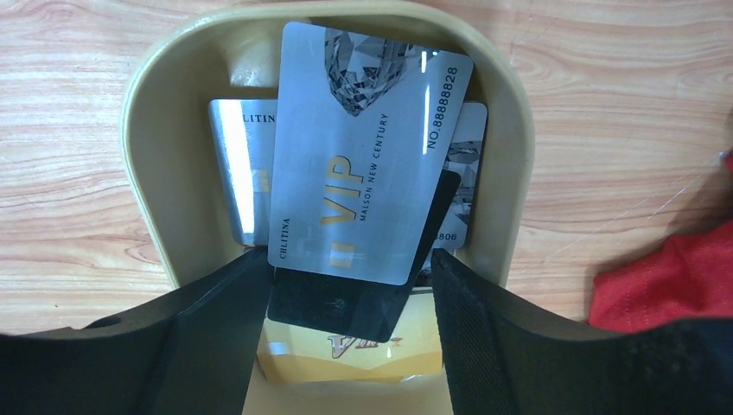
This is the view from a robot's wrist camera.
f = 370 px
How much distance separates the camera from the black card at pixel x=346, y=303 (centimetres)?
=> 13.6 cm
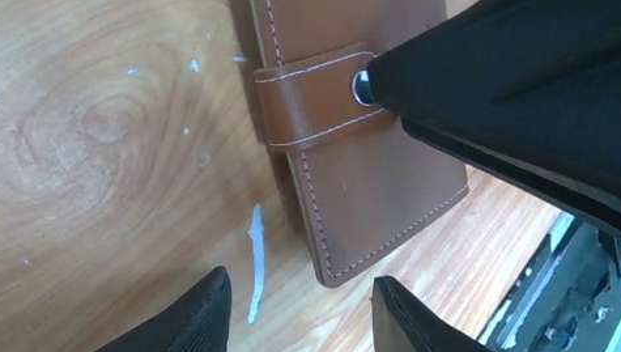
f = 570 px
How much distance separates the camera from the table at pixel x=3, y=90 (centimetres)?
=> 11.3 cm
